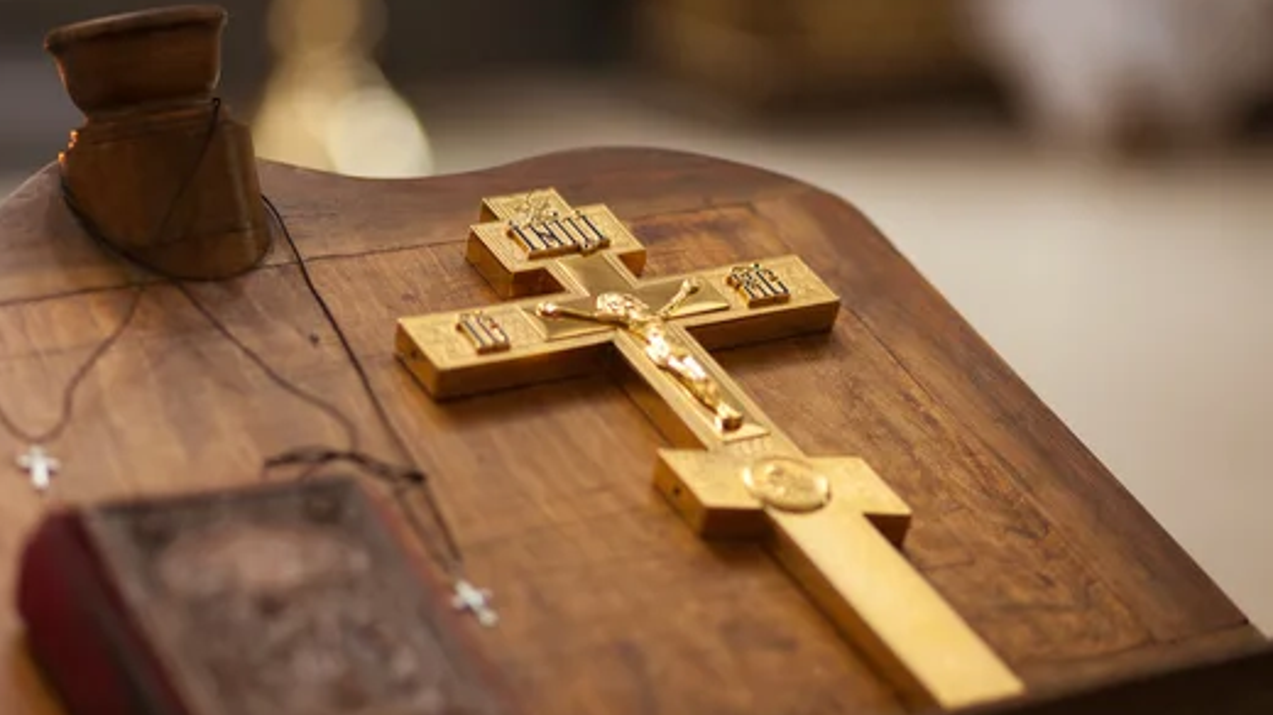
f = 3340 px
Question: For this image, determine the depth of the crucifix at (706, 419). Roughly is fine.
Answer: 1.28 m.

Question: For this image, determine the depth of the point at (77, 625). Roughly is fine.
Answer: 1.08 m.

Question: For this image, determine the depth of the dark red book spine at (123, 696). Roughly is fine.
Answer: 1.05 m.

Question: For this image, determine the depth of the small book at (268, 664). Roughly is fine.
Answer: 1.06 m.

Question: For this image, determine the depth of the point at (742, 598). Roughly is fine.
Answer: 1.19 m.

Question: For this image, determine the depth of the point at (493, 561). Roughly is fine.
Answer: 1.18 m.

